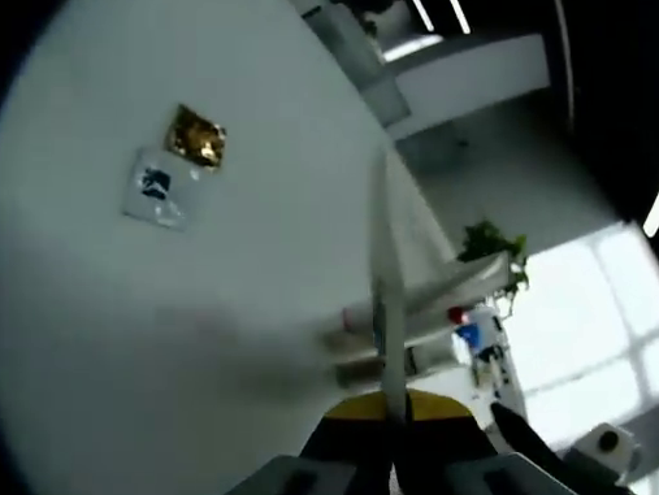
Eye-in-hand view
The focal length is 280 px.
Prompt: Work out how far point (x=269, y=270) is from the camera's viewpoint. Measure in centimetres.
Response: 24.2 cm.

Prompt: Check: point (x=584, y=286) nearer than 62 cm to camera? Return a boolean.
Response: False

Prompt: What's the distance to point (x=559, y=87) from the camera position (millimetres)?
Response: 1809 mm.

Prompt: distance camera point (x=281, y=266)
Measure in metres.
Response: 0.257 m.

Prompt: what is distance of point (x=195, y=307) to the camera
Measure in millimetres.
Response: 167 mm.

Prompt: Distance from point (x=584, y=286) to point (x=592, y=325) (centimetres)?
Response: 34.5 cm.

